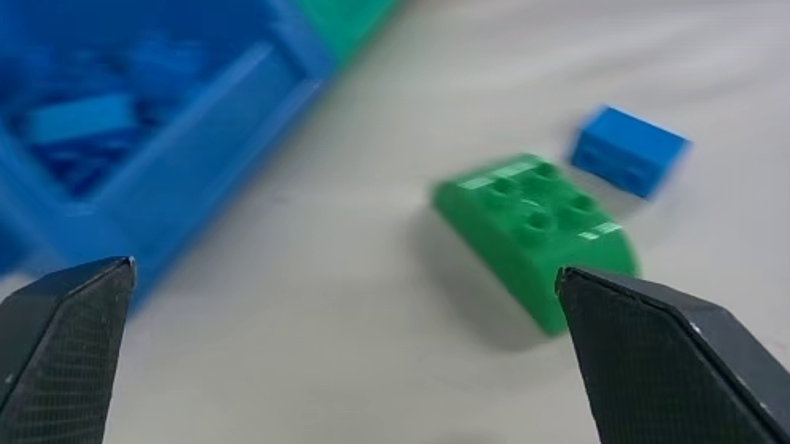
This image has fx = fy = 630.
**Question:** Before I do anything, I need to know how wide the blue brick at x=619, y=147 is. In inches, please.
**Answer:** approx. 1.2 inches

